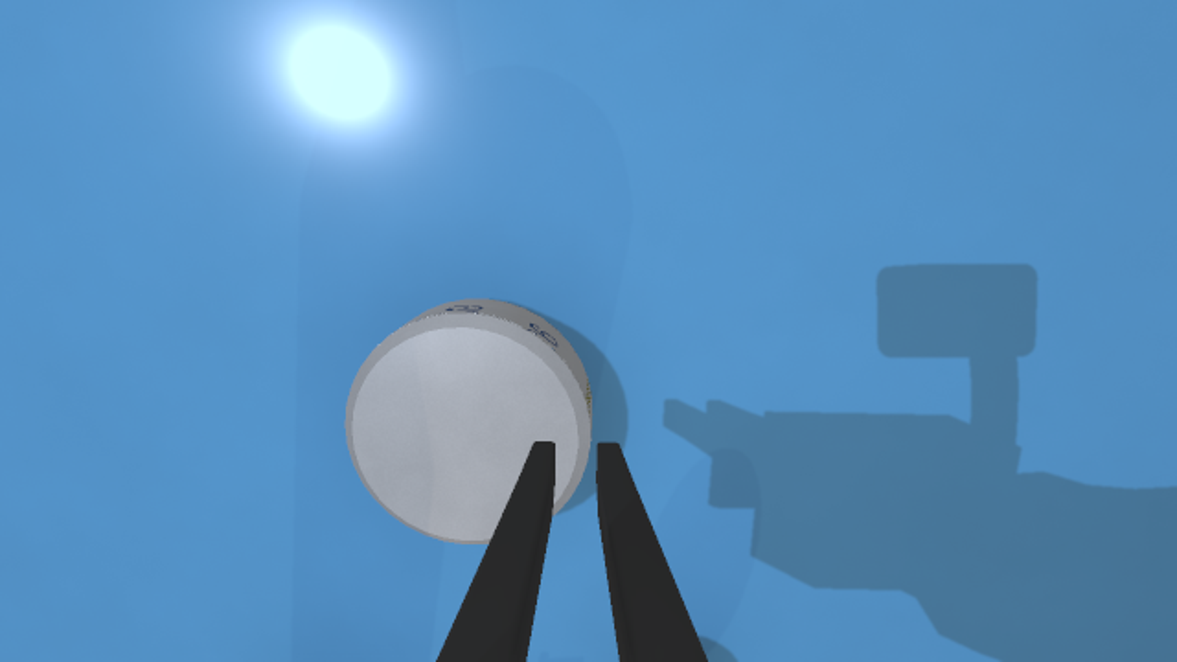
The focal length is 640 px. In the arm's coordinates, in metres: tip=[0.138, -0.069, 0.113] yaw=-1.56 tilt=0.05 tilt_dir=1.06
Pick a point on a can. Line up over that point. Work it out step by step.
Can: at (466, 416)
Where the gripper would land: (587, 364)
Offset right in the image ≈ -0.039 m
Offset up in the image ≈ -0.010 m
Image right, in the arm's axes = (cos(yaw), sin(yaw)) = (cos(-1.56), sin(-1.56)) = (0.011, -1.000)
Image up, in the arm's axes = (-sin(yaw), cos(yaw)) = (1.000, 0.011)
Move = offset right × image right + offset up × image up = -0.039 × (0.011, -1.000) + (-0.010) × (1.000, 0.011) = (-0.010, 0.039) m
Goal = tip + move = (0.138, -0.069) + (-0.010, 0.039) = (0.128, -0.030) m
Length of the move = √((-0.010)² + 0.039²) = 0.040 m
Lined up before moving (within 0.02 m)? 0.040 ≥ 0.02, so no
